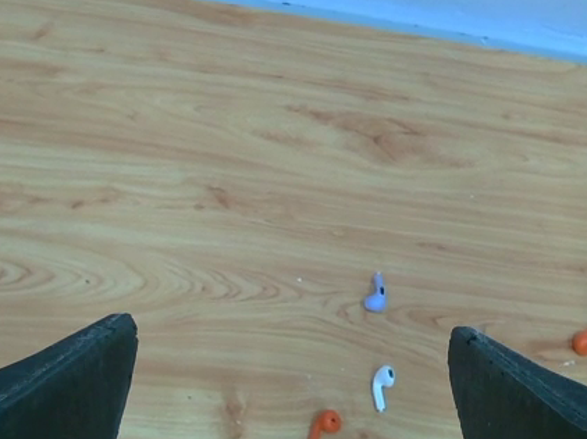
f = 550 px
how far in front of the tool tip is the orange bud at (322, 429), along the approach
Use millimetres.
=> approximately 75mm
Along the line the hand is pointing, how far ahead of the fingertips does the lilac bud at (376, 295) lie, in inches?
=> approximately 7.0in
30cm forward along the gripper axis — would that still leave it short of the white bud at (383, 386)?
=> nope
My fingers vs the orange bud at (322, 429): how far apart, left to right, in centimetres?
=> right 2.1cm
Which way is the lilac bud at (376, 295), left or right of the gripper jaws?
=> right
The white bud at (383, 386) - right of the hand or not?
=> yep
